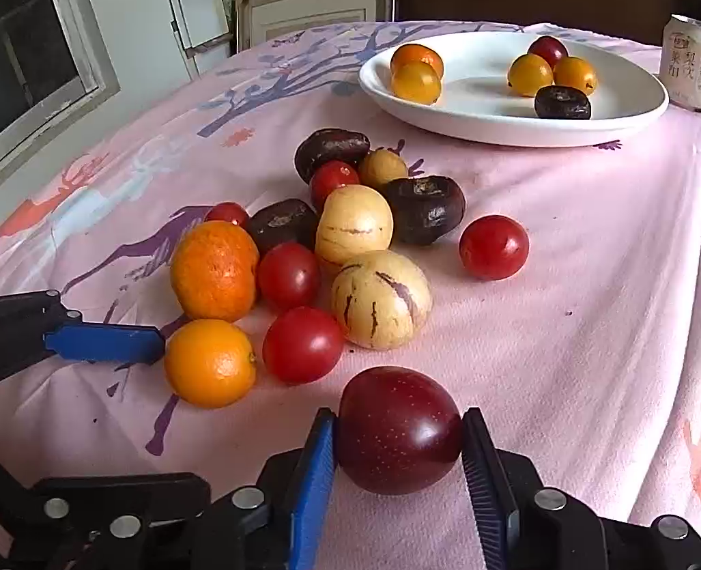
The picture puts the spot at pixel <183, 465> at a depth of 144 millimeters.
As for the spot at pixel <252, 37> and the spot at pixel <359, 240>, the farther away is the spot at pixel <252, 37>.
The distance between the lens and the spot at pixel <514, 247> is 164 millimeters.
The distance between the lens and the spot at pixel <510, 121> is 213 millimeters.
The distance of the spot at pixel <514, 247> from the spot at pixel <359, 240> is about 65 millimeters.
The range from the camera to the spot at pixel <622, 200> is 201 millimeters.
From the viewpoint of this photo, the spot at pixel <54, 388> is 188 millimeters away.
